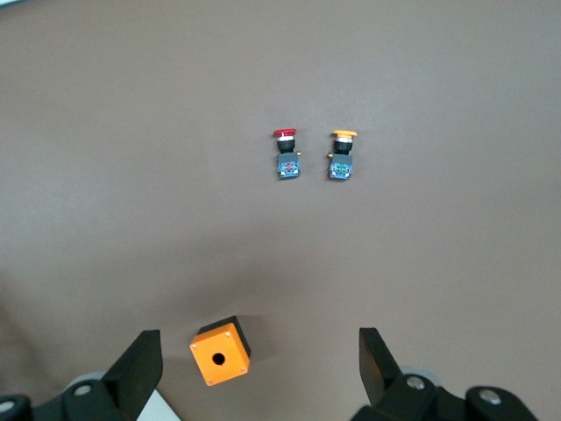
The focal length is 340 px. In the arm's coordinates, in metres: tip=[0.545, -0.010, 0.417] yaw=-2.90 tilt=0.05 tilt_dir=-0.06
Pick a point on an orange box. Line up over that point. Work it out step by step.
Orange box: at (220, 352)
Spot straight below the gripper: (286, 222)
Offset right in the picture: about -0.107 m
Offset up in the picture: about -0.203 m
Picture right, in the arm's axes = (cos(yaw), sin(yaw)) = (cos(-2.90), sin(-2.90)) = (-0.971, -0.239)
Picture up, in the arm's axes = (-sin(yaw), cos(yaw)) = (0.239, -0.971)
Move = offset right * picture right + offset up * picture up = -0.107 * (-0.971, -0.239) + (-0.203) * (0.239, -0.971) = (0.055, 0.223) m
Goal = tip + move = (0.545, -0.010) + (0.055, 0.223) = (0.600, 0.213) m
Distance to move = sqrt(0.055^2 + 0.223^2) = 0.230 m
Lined up before moving (within 0.02 m)? 0.230 >= 0.02, so no
